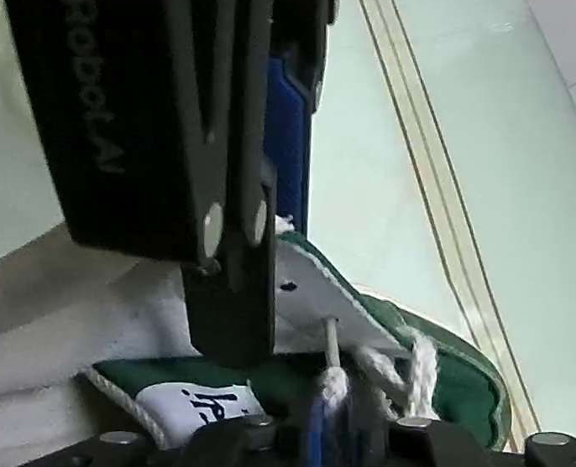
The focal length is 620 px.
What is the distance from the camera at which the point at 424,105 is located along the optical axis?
36.7cm

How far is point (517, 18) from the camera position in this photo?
0.60 m

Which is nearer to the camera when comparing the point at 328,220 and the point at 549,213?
the point at 328,220

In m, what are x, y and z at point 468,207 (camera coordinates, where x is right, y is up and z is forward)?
(0.106, 0.016, 0.358)

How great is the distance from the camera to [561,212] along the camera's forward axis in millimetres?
469

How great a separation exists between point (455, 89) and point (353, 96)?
5.00 inches

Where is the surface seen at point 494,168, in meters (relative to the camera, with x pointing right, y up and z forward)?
(0.138, 0.044, 0.405)

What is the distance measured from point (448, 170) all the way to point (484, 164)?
52 millimetres

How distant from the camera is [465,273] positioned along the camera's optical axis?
0.33 metres

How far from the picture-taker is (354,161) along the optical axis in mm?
294

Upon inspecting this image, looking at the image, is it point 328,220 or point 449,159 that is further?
point 449,159

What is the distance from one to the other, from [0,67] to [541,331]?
1.084ft

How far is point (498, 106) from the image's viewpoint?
1.492 ft

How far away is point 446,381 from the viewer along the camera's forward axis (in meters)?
0.21

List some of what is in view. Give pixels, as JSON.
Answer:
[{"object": "lace", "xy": [335, 387]}]

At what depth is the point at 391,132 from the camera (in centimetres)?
32.7

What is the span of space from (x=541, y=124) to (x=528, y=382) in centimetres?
27.5
